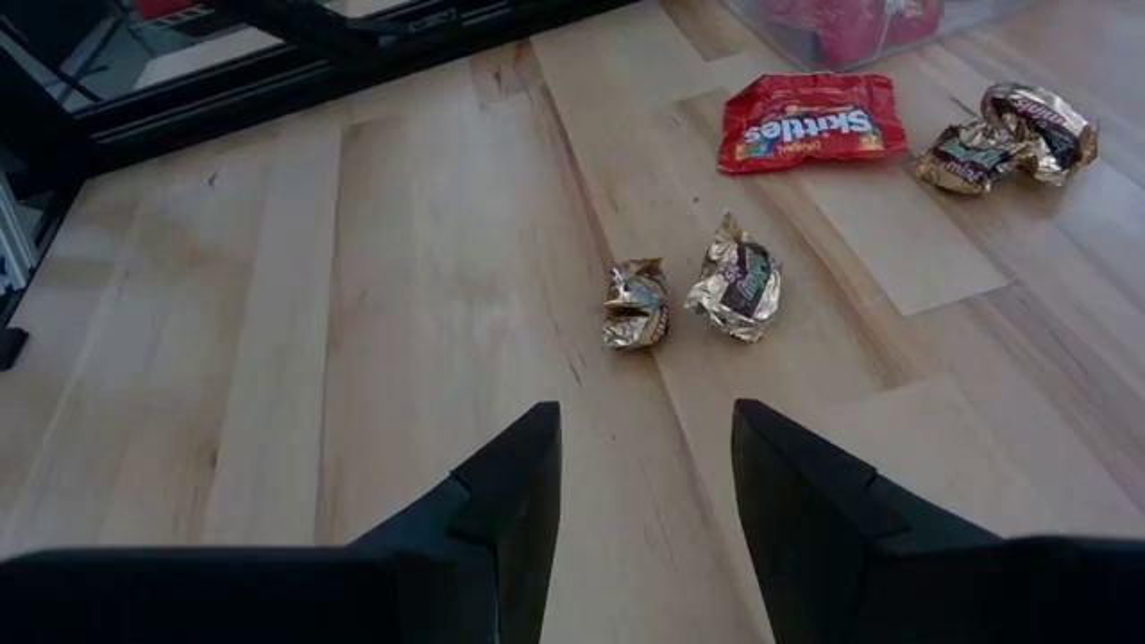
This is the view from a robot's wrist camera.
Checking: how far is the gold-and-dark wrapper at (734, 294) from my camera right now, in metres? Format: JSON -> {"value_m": 0.216}
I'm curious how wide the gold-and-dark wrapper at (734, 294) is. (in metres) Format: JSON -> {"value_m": 0.031}
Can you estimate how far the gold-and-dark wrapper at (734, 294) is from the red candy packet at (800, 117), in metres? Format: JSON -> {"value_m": 0.120}
